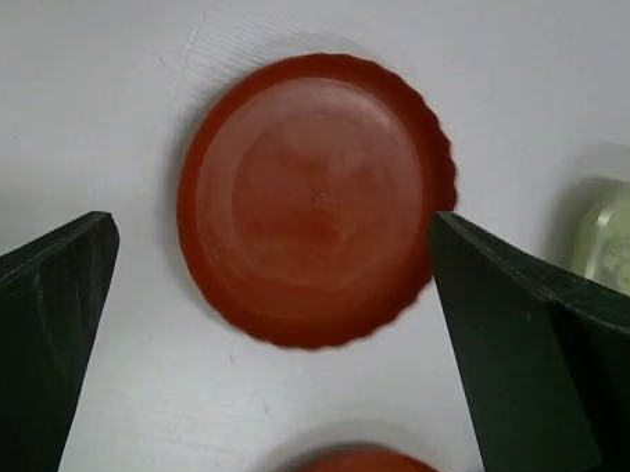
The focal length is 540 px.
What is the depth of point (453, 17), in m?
0.36
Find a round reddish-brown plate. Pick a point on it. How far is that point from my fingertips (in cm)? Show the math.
Where the fingertips would meet: pixel (269, 222), depth ≈ 14.9 cm
Round reddish-brown plate: pixel (319, 172), depth ≈ 33.8 cm
Ahead = object depth − fingertip depth = 33.8 − 14.9 = 18.9 cm
Right of the fingertips ≈ 2.4 cm
Down from the fingertips ≈ -1.0 cm
Straight-line distance = √(ahead² + right² + down²) = √(18.9² + 2.4² + (-1.0)²) = 19.1 cm
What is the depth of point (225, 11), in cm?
31.4
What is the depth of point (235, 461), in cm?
33.5
